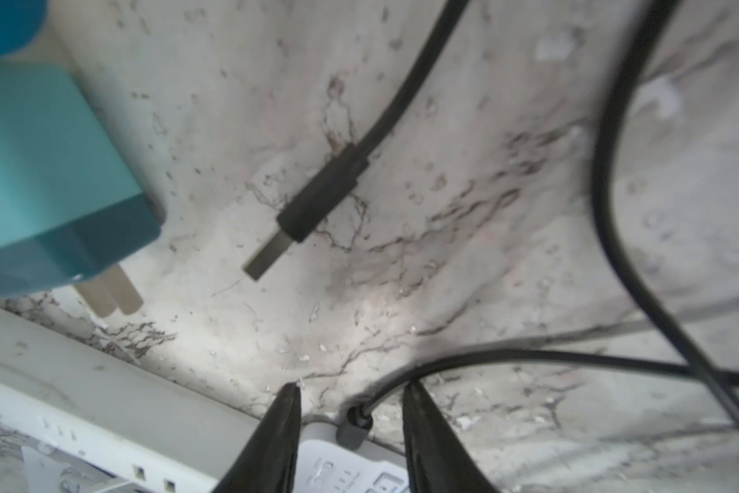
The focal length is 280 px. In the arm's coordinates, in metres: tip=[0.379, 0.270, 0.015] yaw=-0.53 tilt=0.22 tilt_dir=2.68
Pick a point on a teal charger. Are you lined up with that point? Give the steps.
Teal charger: pixel (47, 211)
Going straight down, the gripper lands at: (350, 381)
Error right in the image ≈ -0.063 m
Error up in the image ≈ 0.066 m
Image right, in the arm's axes = (cos(yaw), sin(yaw)) = (cos(-0.53), sin(-0.53)) = (0.863, -0.506)
Image up, in the arm's axes = (-sin(yaw), cos(yaw)) = (0.506, 0.863)
Move = error right × image right + error up × image up = -0.063 × (0.863, -0.506) + 0.066 × (0.506, 0.863) = (-0.021, 0.089) m
Target = tip + move = (0.379, 0.270) + (-0.021, 0.089) = (0.358, 0.359) m
Length of the move = √((-0.021)² + 0.089²) = 0.091 m
Lined up (within 0.02 m)? 0.091 ≥ 0.02, so no
